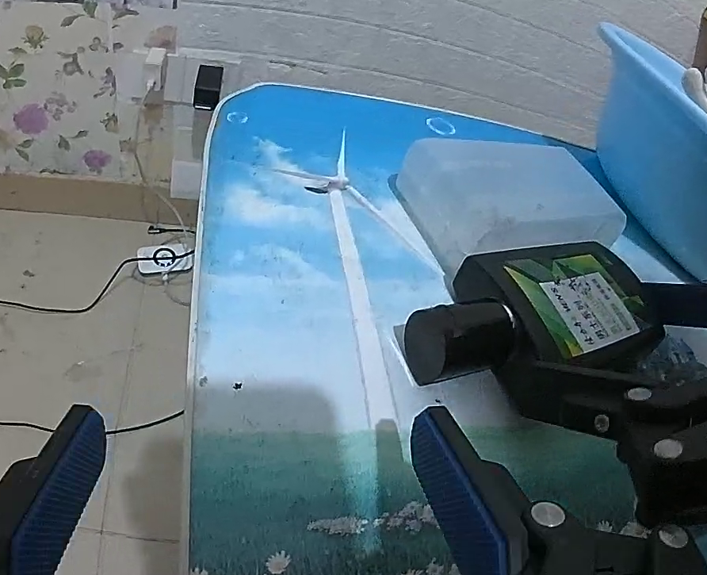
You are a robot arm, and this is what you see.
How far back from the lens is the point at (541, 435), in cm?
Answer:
15.9 cm
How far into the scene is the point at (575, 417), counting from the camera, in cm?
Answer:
13.2 cm
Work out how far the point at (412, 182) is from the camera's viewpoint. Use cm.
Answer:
21.1 cm
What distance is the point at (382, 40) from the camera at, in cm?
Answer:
66.7 cm
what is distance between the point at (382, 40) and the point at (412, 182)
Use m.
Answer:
0.560 m
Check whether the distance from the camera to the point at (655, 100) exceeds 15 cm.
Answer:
Yes
